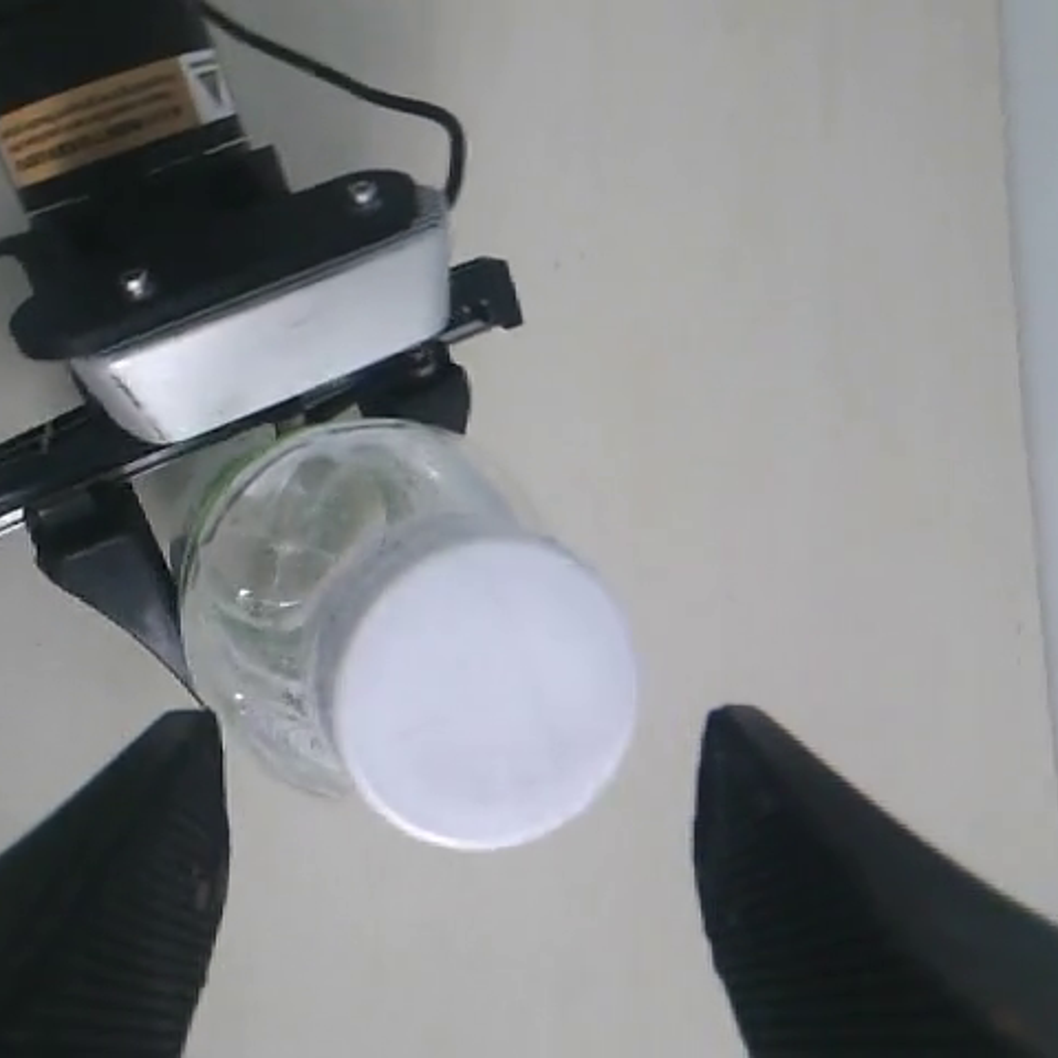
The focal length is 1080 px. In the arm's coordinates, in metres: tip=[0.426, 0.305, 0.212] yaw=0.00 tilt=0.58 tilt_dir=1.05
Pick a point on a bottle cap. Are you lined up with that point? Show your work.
Bottle cap: pixel (479, 693)
Spot straight below the gripper: (443, 784)
Offset right in the picture ≈ 0.003 m
Offset up in the picture ≈ 0.010 m
Picture right, in the arm's axes = (cos(yaw), sin(yaw)) = (cos(0.00), sin(0.00)) = (1.000, 0.000)
Picture up, in the arm's axes = (-sin(yaw), cos(yaw)) = (0.000, 1.000)
Move = offset right · picture right + offset up · picture up = 0.003 · (1.000, 0.000) + 0.010 · (0.000, 1.000) = (0.003, 0.010) m
New position = tip + move = (0.426, 0.305) + (0.003, 0.010) = (0.429, 0.315) m
Distance to move = √(0.003² + 0.010²) = 0.010 m
Lined up (within 0.02 m)? 0.010 < 0.02, so yes
